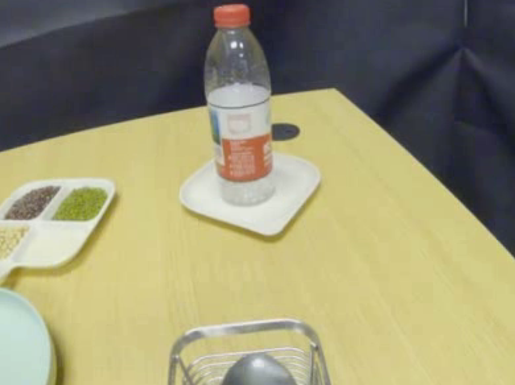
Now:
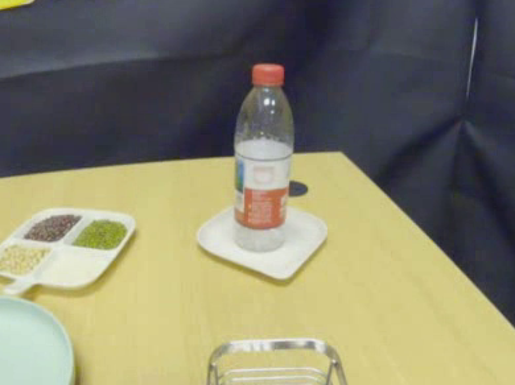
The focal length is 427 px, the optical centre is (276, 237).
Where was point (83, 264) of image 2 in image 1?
[63, 239]
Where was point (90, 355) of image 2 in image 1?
[72, 339]
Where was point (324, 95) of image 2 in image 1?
[311, 32]
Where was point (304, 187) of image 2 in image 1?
[295, 129]
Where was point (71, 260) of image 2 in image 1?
[51, 236]
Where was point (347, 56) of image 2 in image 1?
out of view
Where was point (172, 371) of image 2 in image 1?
[157, 349]
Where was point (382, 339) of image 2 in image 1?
[384, 298]
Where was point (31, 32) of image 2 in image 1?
out of view
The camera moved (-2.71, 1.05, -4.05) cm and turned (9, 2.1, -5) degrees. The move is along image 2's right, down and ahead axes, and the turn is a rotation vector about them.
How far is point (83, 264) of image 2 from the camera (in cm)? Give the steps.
Match in image 1: (63, 239)
Lens distortion: too large to triangulate
Estimated depth ≈ 43.6 cm
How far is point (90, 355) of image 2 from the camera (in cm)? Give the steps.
Match in image 1: (72, 339)
Lens distortion: too large to triangulate
Estimated depth ≈ 33.5 cm
